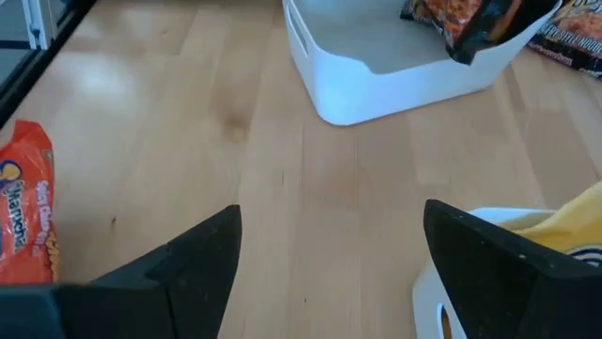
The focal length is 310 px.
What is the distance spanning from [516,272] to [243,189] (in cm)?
19.7

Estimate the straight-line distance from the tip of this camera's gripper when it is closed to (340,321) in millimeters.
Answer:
113

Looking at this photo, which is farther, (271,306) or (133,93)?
(133,93)

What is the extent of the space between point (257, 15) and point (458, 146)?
0.268 meters

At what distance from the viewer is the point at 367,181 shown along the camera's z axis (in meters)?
0.240

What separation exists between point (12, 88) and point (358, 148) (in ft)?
1.144

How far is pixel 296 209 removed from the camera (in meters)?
0.230

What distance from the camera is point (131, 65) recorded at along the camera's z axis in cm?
32.1

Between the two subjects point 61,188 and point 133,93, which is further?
point 133,93

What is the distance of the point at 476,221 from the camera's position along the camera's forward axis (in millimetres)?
85

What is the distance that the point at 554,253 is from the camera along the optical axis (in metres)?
0.065

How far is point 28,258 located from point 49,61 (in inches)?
11.11

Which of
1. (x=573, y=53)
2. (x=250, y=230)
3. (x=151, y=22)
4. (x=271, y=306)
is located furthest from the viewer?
(x=151, y=22)

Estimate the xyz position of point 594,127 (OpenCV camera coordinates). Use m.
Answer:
(0.256, -0.035, 0.261)

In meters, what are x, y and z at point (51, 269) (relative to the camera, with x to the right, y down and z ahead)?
(-0.128, 0.052, 0.154)

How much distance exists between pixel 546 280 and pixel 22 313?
83 mm

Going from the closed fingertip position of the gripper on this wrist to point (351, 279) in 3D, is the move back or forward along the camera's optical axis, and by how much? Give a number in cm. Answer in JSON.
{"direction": "forward", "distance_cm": 9.3}

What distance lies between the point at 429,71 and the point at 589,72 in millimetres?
190

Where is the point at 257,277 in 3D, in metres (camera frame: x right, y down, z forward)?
(-0.029, 0.074, 0.205)

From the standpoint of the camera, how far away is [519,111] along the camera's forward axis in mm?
272

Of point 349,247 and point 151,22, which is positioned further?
point 151,22

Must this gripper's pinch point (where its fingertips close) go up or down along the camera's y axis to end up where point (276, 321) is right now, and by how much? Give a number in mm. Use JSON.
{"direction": "down", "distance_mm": 78}

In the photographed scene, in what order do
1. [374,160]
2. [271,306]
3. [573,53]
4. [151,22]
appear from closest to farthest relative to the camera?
[271,306]
[374,160]
[573,53]
[151,22]

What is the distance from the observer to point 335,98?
0.779 feet

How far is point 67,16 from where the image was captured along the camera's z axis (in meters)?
0.361

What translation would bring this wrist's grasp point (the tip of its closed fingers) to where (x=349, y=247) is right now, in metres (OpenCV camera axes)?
(0.024, 0.037, 0.104)

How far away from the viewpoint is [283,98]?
0.948 ft
